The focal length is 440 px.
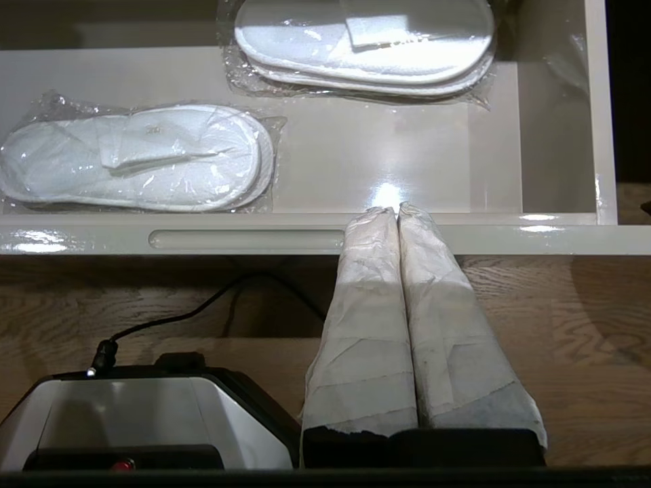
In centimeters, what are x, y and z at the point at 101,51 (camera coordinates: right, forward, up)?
(-24.3, 49.7, 20.9)

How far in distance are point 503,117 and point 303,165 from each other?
21.9 cm

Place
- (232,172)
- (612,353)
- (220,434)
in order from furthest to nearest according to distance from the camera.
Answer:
(612,353)
(220,434)
(232,172)

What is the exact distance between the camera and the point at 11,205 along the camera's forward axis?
0.484 metres

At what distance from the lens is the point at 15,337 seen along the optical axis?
2.980ft

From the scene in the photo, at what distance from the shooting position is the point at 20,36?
1.661 feet

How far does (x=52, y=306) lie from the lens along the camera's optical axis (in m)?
0.905

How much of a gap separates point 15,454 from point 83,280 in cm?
34.3

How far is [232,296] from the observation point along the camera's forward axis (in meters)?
0.871

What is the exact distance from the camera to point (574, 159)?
338 millimetres

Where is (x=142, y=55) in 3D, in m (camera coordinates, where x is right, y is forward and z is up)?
(-0.197, 0.492, 0.204)

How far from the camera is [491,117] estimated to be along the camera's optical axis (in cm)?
45.5

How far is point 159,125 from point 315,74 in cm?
16.7

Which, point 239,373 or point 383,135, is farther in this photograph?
point 239,373

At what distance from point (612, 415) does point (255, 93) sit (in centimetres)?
85.4

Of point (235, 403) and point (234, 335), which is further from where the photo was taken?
point (234, 335)

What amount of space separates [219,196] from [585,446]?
0.820m

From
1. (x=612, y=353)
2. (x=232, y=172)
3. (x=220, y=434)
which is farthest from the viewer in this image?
(x=612, y=353)

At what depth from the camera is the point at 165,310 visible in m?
0.883

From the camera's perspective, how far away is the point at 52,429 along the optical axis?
25.12 inches

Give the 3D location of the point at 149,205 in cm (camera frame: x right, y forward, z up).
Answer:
(-17.7, 45.8, 3.8)

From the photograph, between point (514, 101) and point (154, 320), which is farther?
point (154, 320)

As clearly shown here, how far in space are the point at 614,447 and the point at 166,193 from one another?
35.52 inches
